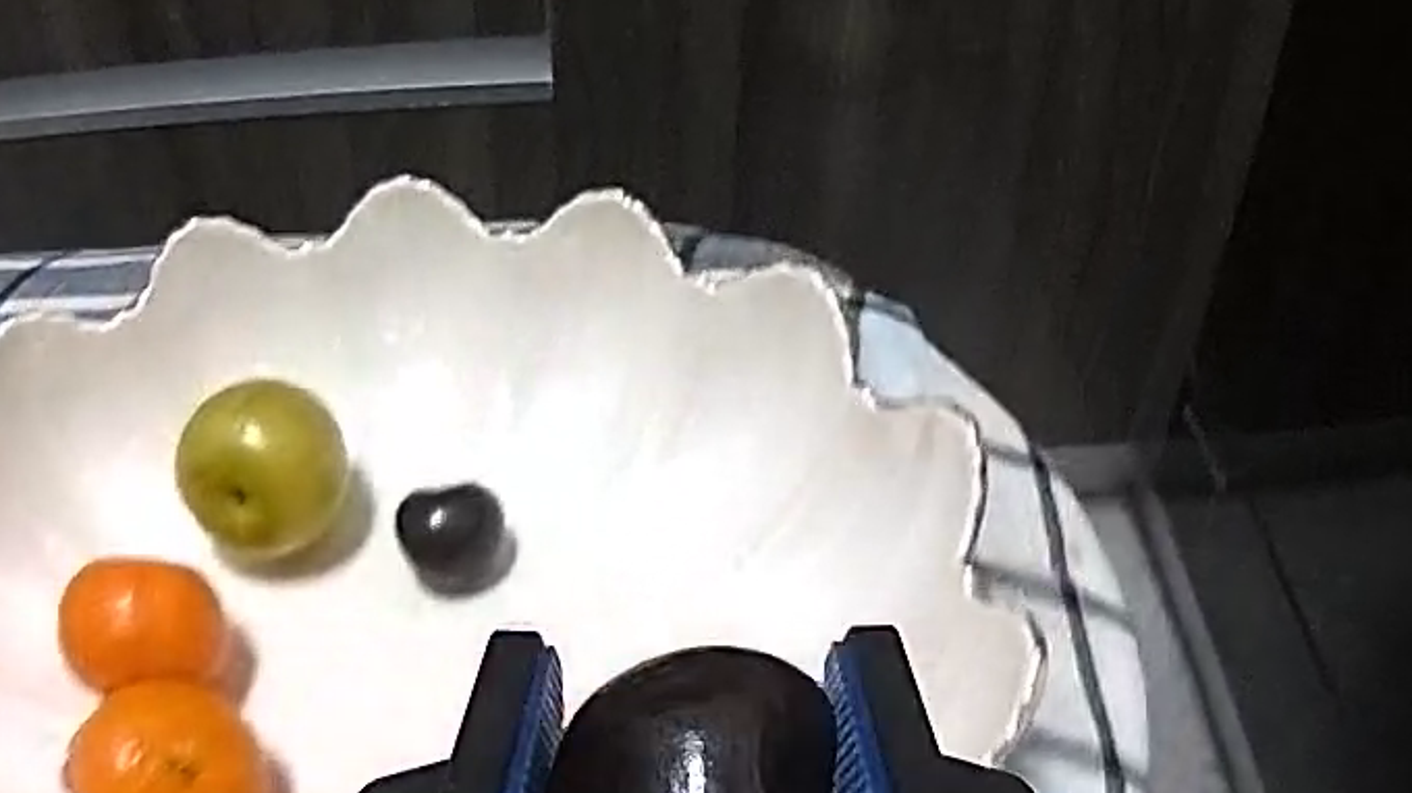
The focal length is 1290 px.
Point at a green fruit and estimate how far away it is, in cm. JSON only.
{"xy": [262, 463], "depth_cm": 31.8}
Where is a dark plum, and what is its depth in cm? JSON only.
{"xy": [690, 781], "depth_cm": 10.6}
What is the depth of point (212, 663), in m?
0.289
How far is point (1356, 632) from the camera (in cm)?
60.9
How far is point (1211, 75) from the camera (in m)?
0.700
